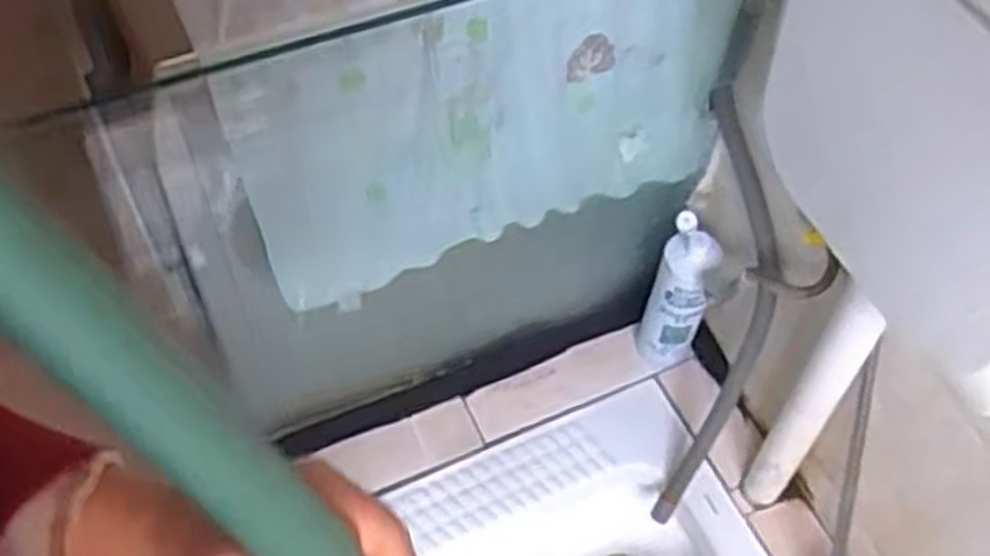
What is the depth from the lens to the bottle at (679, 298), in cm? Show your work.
Opposite edges: (699, 219), (652, 368)
Real size across the line of sight ~ 20.4 cm
Apparent size = sqrt((699 - 652)**2 + (368 - 219)**2) = 156 px
Focal length ~ 1020 px
Distance = focal length * real size / apparent size = 1020 * 20.4 / 156 = 133.4 cm
